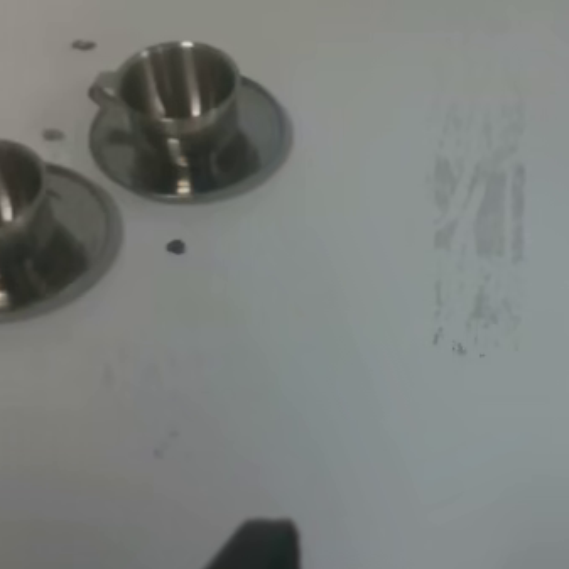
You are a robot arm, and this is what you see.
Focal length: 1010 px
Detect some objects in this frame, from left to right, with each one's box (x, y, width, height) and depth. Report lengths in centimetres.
- metal saucer: [89, 76, 203, 127]; 49.8 cm
- metal cup: [89, 41, 151, 124]; 49.1 cm

